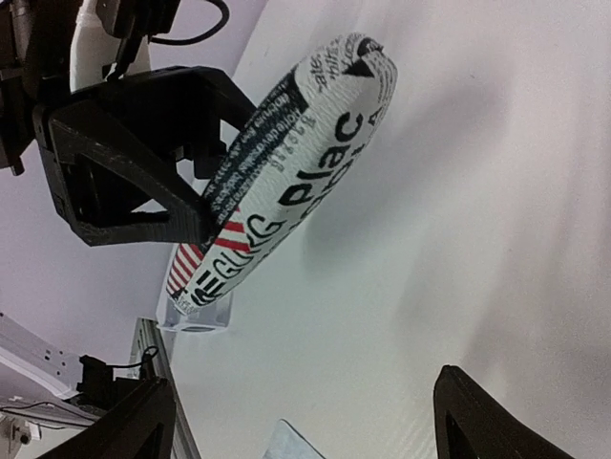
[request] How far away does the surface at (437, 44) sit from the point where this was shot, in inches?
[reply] 6.9
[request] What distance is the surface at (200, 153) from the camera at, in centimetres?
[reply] 18.5
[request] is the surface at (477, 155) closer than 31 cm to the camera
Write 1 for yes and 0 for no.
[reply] 1
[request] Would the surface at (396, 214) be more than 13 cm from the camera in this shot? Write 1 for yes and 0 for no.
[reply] 1
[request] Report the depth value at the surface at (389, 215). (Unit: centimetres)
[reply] 18.1
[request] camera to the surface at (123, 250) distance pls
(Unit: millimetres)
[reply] 585
